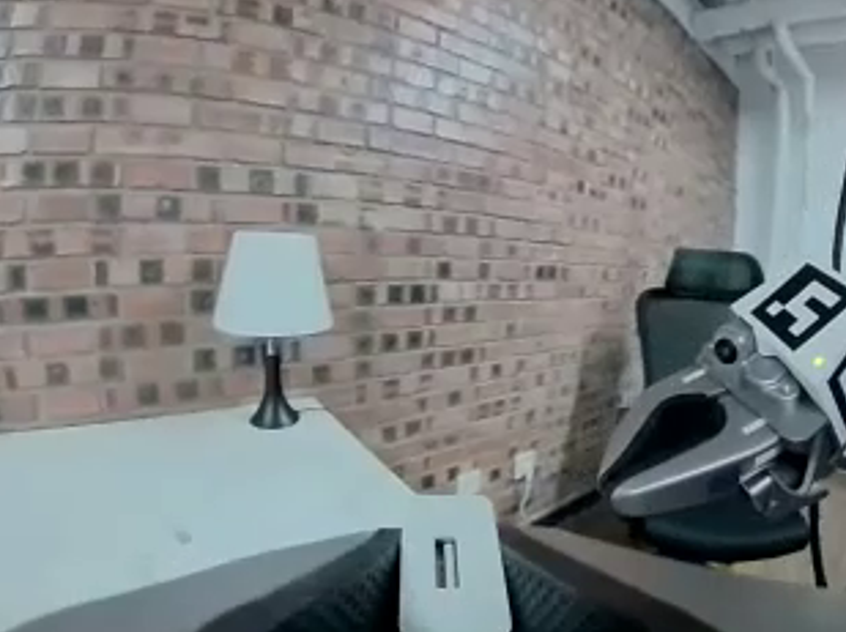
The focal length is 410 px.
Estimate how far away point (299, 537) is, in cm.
44.5
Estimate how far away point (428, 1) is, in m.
0.868
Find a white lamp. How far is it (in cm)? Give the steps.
Location: (272, 285)
Opposite edges: (217, 329), (329, 329)
Apparent size = 329 - 217 = 112 px
Actual size: about 19.1 cm
Distance = focal length * actual size / apparent size = 410 * 19.1 / 112 = 69.9 cm
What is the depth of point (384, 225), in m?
0.930
